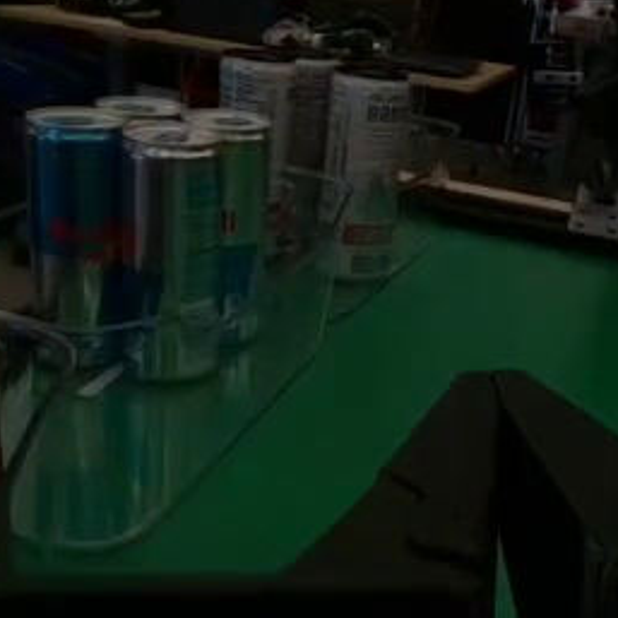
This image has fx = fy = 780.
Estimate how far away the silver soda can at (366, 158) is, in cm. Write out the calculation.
Physical size ≈ 15.6 cm
Opposite edges: (356, 276), (375, 66)
Size in pixels = √((375 − 356)² + (276 − 66)²) = 211 px
Depth = focal length × physical size / size in pixels = 780 × 15.6 / 211 = 57.7 cm
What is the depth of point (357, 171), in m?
0.564
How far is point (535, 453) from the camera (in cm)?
7.9
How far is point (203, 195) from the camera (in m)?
0.406
